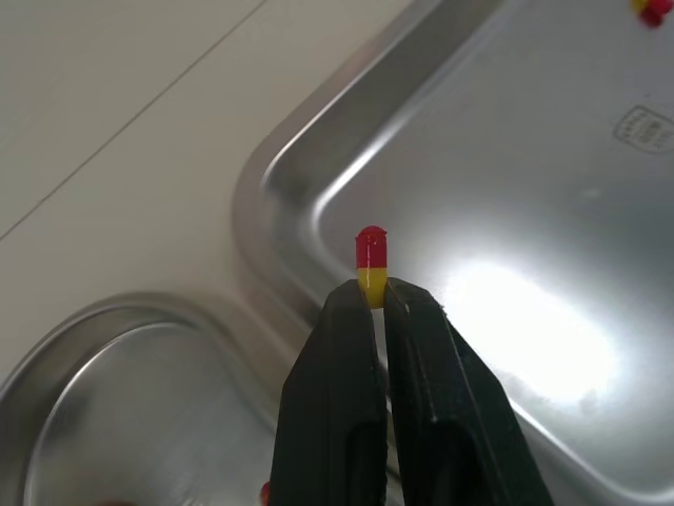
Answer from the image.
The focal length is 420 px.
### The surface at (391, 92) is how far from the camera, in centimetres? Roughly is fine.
19 cm.

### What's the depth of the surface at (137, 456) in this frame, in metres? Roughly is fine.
0.16 m.

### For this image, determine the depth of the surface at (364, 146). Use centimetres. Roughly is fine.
19 cm.

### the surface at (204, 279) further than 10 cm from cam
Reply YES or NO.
YES.

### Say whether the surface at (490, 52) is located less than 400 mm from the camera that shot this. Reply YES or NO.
YES.

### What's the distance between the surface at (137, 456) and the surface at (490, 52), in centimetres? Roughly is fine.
24 cm.

